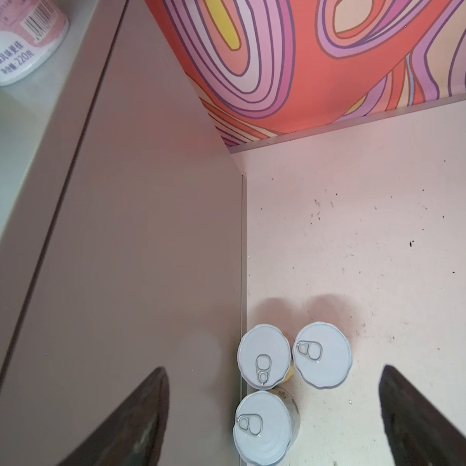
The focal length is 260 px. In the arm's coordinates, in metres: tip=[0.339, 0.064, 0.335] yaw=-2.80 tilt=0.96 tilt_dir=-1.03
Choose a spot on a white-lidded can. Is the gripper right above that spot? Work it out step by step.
White-lidded can: pixel (322, 350)
Spot straight below the gripper: (324, 375)
Offset right in the picture ≈ 0.000 m
Offset up in the picture ≈ 0.027 m
Picture right, in the arm's axes = (cos(yaw), sin(yaw)) = (cos(-2.80), sin(-2.80)) = (-0.942, -0.335)
Picture up, in the arm's axes = (-sin(yaw), cos(yaw)) = (0.335, -0.942)
Move = offset right * picture right + offset up * picture up = 0.000 * (-0.942, -0.335) + 0.027 * (0.335, -0.942) = (0.009, -0.025) m
Goal = tip + move = (0.339, 0.064) + (0.009, -0.025) = (0.348, 0.039) m
Length of the move = sqrt(0.009^2 + (-0.025)^2) = 0.027 m
Lined up (within 0.02 m)? 0.027 >= 0.02, so no
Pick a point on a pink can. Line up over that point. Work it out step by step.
Pink can: pixel (6, 36)
Spot straight below the gripper: (324, 375)
Offset right in the picture ≈ -0.165 m
Offset up in the picture ≈ 0.191 m
Picture right, in the arm's axes = (cos(yaw), sin(yaw)) = (cos(-2.80), sin(-2.80)) = (-0.942, -0.335)
Picture up, in the arm's axes = (-sin(yaw), cos(yaw)) = (0.335, -0.942)
Move = offset right * picture right + offset up * picture up = -0.165 * (-0.942, -0.335) + 0.191 * (0.335, -0.942) = (0.219, -0.125) m
Goal = tip + move = (0.339, 0.064) + (0.219, -0.125) = (0.558, -0.061) m
Length of the move = sqrt(0.219^2 + (-0.125)^2) = 0.252 m
Lined up to begin with (within 0.02 m)? 0.252 >= 0.02, so no
